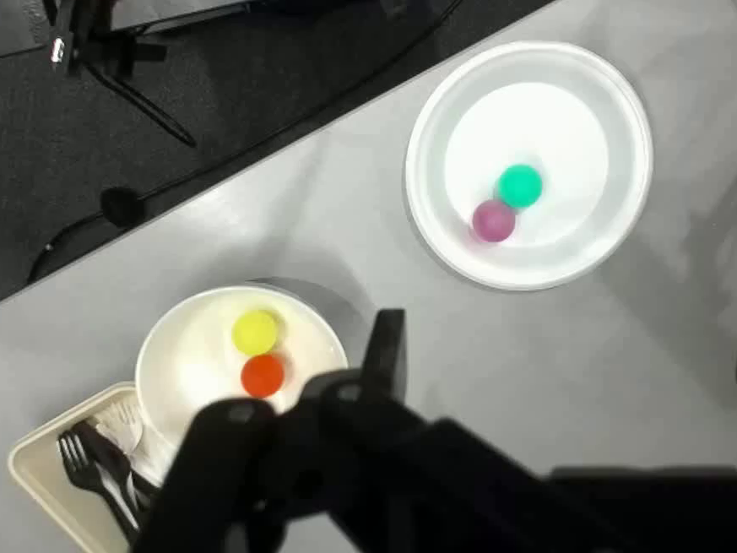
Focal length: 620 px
Operator: If you counted objects on each side of the photo's vertical midline, which side's count, left or right, would leave out the white bowl at (535, 106)?
Robot: left
Operator: If only a small saucer is free to put one down on, which would fit on it more easily, the yellow ball at (254, 334) or the white bowl at (535, 106)?
Robot: the yellow ball
Operator: If the image were flipped vertically, which would be further left, the yellow ball at (254, 334) or the green ball at (520, 180)?
Robot: the yellow ball
Operator: Splitting the image with a vertical line between the green ball at (520, 180) and the yellow ball at (254, 334), is the green ball at (520, 180) in the right or left part?
Robot: right
Operator: Suppose the length of the green ball at (520, 180) minus the length of the white bowl at (535, 106) came out below zero. Must something have gone wrong?
Robot: no
Operator: To find the white bowl at (535, 106) in a copy of this photo flipped top-to-bottom, should you look on the left or right?
Robot: right
